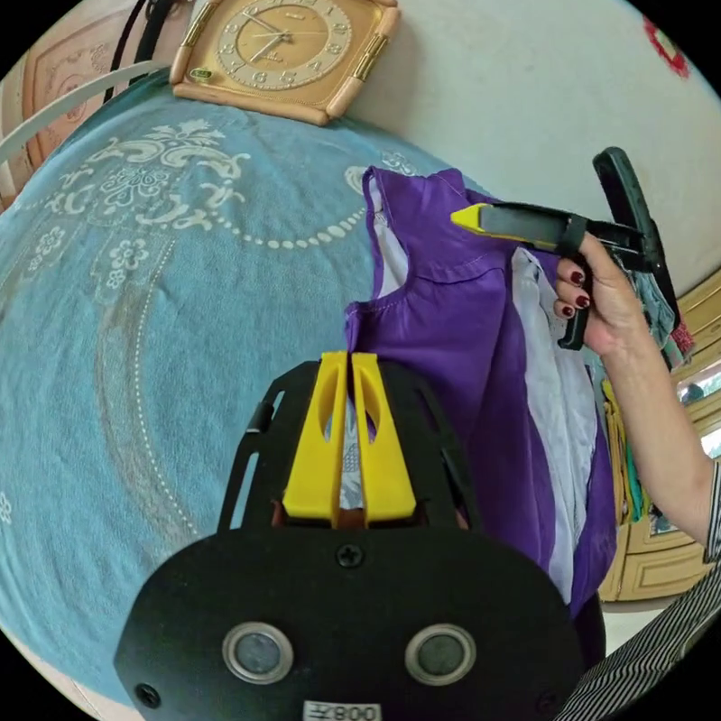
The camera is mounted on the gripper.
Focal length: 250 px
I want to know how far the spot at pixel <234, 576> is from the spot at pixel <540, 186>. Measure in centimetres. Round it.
112 cm
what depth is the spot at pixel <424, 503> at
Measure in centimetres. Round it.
6 cm
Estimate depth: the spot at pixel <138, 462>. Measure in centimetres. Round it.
13 cm
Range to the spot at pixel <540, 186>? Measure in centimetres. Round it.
64 cm
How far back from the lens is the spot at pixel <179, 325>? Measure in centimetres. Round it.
18 cm
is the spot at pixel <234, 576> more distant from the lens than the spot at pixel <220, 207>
no
